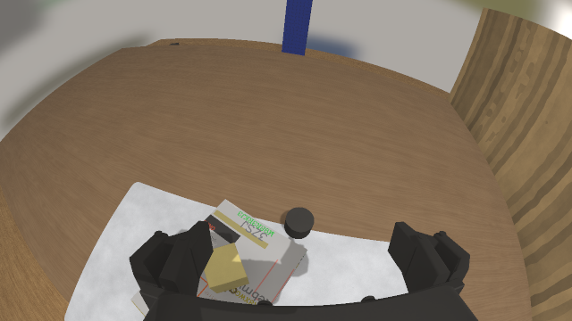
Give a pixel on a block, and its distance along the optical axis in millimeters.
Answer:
(225,269), 199 millimeters

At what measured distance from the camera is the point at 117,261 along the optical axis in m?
0.220

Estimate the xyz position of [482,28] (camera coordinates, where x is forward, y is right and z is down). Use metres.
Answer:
(0.484, 0.823, -0.557)

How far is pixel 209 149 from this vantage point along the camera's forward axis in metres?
0.403

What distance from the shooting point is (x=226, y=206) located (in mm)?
302

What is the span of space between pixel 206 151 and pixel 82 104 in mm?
619

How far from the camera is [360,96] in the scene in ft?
2.084

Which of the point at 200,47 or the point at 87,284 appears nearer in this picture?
the point at 87,284

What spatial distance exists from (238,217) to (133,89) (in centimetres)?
62.2

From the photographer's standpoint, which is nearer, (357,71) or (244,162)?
(244,162)

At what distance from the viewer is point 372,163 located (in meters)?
0.420

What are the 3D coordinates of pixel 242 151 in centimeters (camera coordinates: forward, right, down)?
(40.8, -8.5, -1.8)

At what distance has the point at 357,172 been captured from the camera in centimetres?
39.8

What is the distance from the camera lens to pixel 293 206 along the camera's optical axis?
333 mm

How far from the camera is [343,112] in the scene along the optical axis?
549mm

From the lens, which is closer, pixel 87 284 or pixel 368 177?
pixel 87 284

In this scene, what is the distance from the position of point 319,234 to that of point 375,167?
202 mm

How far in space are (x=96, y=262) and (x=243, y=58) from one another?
2.698 ft

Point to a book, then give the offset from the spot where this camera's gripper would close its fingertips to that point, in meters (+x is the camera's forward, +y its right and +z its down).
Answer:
[256, 255], offset (0.141, -0.048, 0.077)

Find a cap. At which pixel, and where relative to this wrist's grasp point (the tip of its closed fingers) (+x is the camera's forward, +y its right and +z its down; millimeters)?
(298, 223), offset (169, 7, 40)
